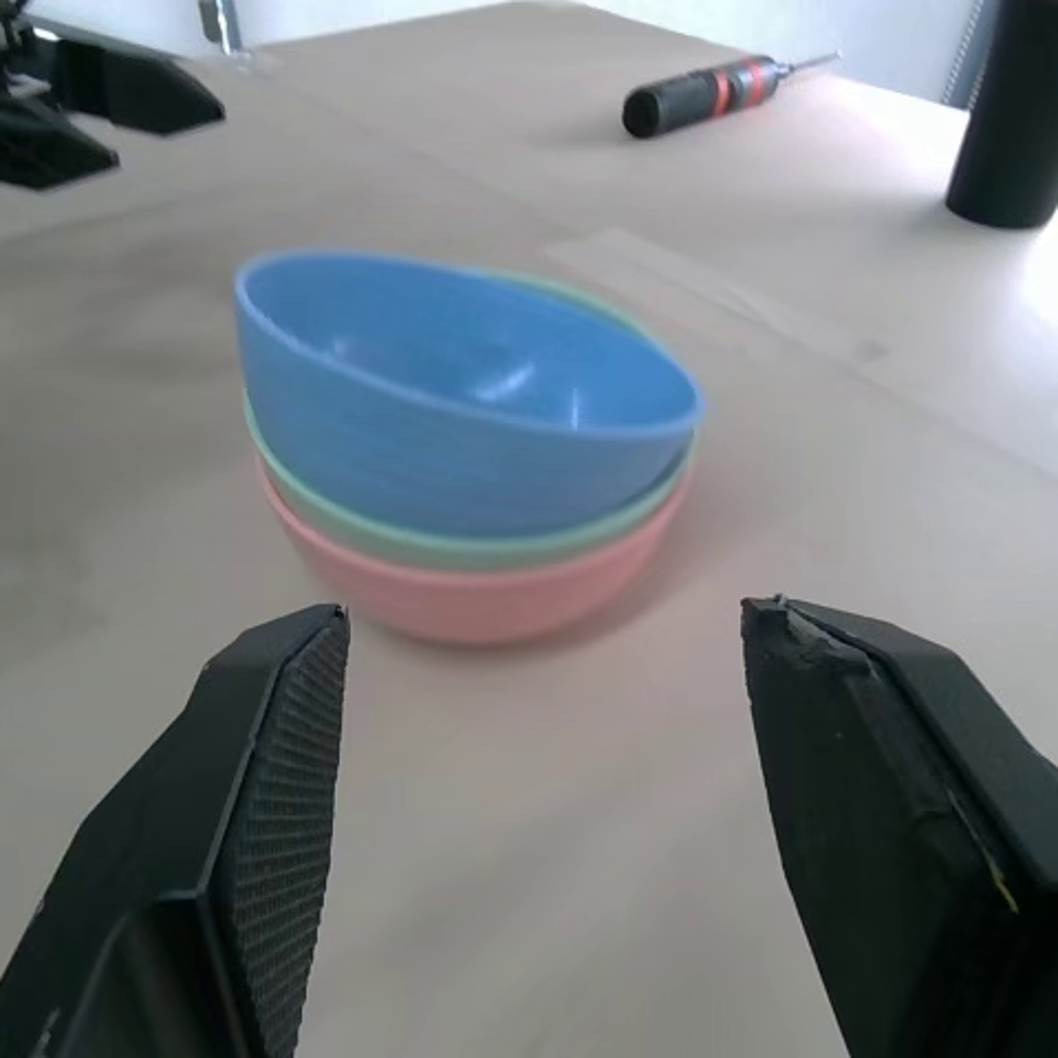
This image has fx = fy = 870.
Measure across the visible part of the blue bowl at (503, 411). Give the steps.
Real size ≈ 12.0 cm
Endpoints: (244, 363), (686, 445)
Size in the image = √((686 − 244)² + (445 − 363)²) = 450 px
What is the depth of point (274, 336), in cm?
21.3
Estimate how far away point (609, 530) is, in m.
0.234
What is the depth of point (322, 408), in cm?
21.4
